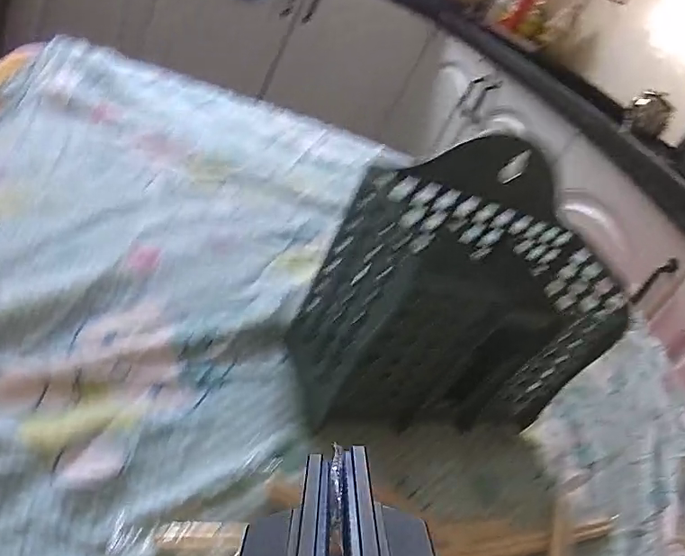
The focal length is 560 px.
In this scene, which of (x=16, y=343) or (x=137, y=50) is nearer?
(x=16, y=343)

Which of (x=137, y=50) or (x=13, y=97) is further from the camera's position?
(x=137, y=50)

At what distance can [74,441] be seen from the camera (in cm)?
21.2

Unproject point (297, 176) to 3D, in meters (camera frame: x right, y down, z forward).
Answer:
(-0.041, -0.093, 0.504)

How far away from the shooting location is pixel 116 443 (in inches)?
8.72

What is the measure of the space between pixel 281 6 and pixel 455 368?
58.85 inches

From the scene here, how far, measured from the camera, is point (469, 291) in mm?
244

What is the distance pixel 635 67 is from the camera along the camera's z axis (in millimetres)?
1546

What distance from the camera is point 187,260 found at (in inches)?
13.51

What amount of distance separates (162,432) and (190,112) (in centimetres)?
37.8

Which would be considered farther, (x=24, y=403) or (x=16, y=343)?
(x=16, y=343)

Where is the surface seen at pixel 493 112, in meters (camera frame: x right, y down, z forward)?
(0.359, -0.399, 1.255)

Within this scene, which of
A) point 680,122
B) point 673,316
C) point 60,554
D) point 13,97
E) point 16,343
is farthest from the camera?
point 680,122

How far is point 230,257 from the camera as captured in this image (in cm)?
36.6

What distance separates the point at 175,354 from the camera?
278 mm

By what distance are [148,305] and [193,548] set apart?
0.469 ft

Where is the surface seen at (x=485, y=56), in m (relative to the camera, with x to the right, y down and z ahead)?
(0.370, -0.583, 1.334)

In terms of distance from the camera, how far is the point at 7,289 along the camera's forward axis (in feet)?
0.84

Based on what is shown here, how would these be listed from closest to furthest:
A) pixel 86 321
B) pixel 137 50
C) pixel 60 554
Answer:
1. pixel 60 554
2. pixel 86 321
3. pixel 137 50

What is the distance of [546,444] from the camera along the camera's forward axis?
35.9 centimetres

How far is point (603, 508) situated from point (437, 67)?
1.46 meters

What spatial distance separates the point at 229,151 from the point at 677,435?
50.4 centimetres

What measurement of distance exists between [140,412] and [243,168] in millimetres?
281
